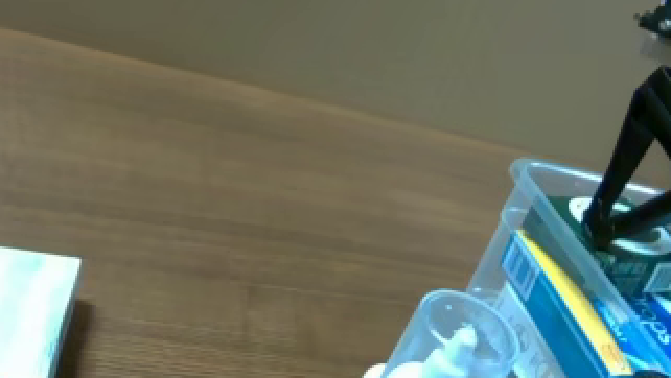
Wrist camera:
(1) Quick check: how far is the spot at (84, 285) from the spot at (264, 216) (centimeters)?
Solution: About 13.8 centimetres.
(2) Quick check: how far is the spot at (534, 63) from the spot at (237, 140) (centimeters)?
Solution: About 31.0 centimetres.
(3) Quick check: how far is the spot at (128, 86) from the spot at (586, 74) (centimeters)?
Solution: About 43.6 centimetres.
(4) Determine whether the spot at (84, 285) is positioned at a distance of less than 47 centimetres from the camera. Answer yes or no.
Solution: Yes.
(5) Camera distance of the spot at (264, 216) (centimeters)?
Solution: About 45.0 centimetres.
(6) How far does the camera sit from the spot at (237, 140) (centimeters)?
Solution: About 52.3 centimetres.
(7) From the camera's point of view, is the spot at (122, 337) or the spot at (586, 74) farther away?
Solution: The spot at (586, 74).
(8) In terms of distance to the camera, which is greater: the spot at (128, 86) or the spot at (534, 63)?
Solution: The spot at (534, 63).
